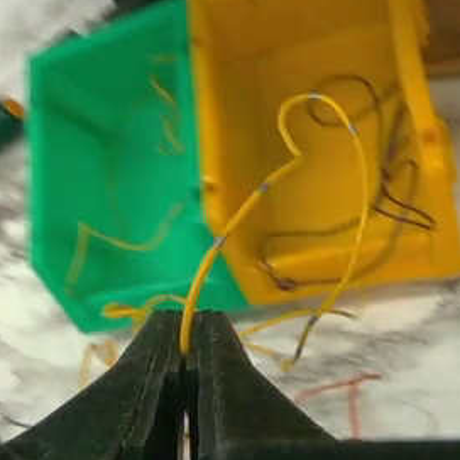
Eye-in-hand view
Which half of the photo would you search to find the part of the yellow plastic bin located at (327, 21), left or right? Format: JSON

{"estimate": "right"}

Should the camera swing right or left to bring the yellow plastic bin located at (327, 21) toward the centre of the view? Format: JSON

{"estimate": "right"}

